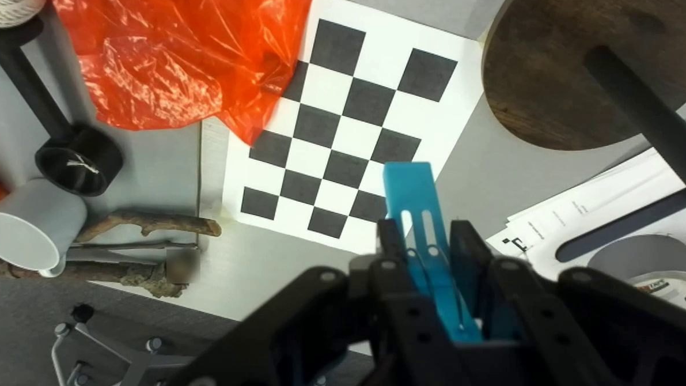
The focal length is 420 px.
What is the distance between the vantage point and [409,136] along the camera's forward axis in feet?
1.33

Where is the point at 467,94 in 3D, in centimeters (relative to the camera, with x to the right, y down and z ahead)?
(10.9, -8.6, 36.9)

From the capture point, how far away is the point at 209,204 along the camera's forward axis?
49.7 cm

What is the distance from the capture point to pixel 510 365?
89 millimetres

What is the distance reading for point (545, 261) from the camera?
481 millimetres

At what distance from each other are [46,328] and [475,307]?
2.87 metres

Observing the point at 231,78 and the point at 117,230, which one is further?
the point at 117,230

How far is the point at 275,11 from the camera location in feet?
1.08

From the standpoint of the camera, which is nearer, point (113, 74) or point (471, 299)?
point (471, 299)

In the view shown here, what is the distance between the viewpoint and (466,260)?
0.465 feet

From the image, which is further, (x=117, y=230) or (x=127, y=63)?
(x=117, y=230)

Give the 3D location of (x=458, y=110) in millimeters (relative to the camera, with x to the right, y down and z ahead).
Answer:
(104, -74, 380)

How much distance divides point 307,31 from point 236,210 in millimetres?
234

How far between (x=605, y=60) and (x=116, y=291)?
2.22 metres

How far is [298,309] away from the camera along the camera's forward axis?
0.10 m

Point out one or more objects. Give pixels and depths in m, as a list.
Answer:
- clip (410, 184): 0.185 m

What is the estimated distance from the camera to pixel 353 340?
0.12 m

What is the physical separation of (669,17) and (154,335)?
8.043 feet
